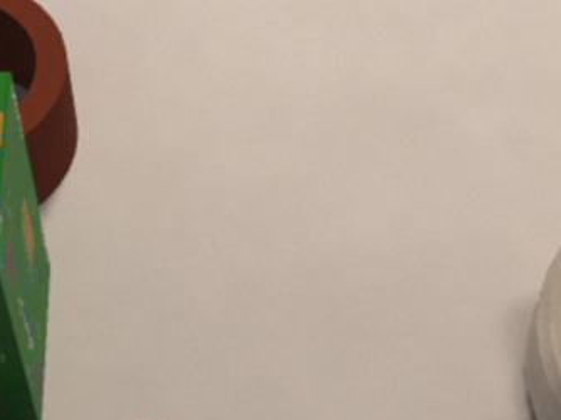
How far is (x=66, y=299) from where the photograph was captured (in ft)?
1.77

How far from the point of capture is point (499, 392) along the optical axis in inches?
20.42

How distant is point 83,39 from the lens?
0.61 meters

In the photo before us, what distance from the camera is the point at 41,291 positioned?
1.689ft

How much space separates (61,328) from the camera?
0.53 metres

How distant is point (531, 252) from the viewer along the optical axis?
0.55 meters

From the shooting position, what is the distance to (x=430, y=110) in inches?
23.45
